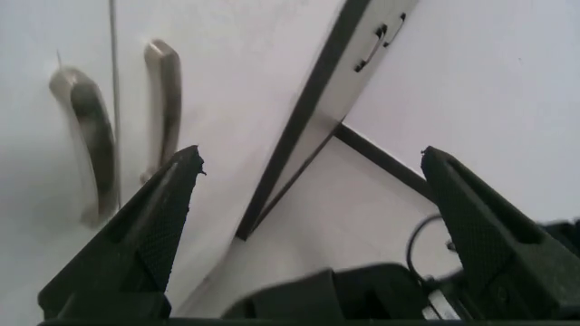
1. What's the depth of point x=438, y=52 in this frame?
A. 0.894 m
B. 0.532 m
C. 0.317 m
A.
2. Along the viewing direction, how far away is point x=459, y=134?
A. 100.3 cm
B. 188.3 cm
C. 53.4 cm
A.
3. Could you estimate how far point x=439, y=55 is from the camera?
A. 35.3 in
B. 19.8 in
A.
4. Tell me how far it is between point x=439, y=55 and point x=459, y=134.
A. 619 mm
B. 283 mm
B.
